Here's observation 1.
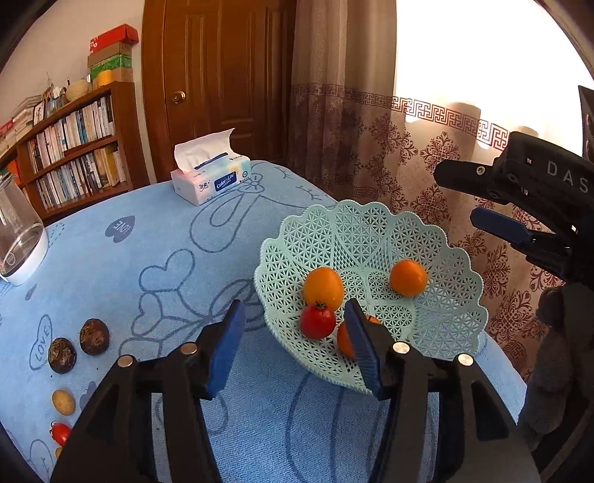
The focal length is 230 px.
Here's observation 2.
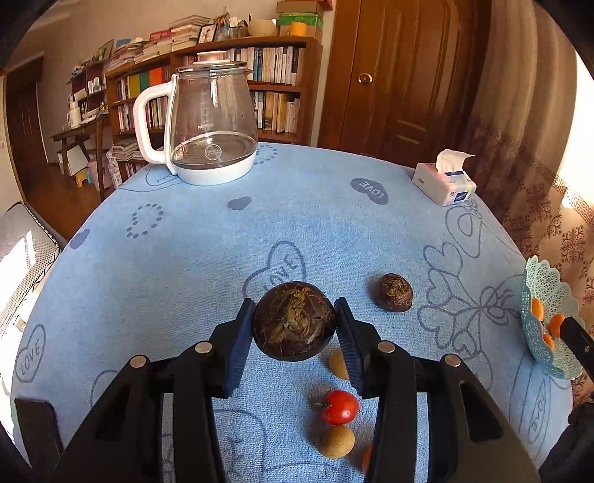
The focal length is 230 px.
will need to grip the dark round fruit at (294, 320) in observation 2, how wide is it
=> approx. 4.2cm
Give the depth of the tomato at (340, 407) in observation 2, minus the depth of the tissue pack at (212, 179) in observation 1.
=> -23.1cm
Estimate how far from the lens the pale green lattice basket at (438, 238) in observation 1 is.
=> approx. 22.7cm
